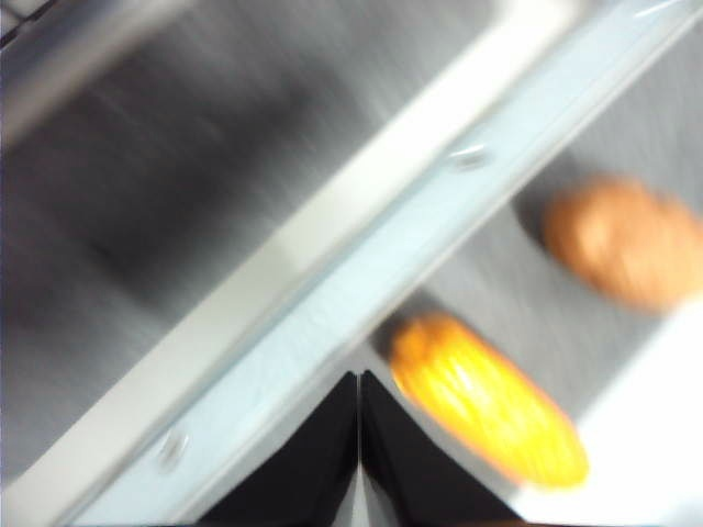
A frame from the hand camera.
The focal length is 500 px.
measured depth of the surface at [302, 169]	10 in
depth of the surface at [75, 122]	9 in
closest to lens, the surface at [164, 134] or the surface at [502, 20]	The surface at [164, 134]
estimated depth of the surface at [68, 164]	9 in
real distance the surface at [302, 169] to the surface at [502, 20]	5 in
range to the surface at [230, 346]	10 in
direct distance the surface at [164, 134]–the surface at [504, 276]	7 in
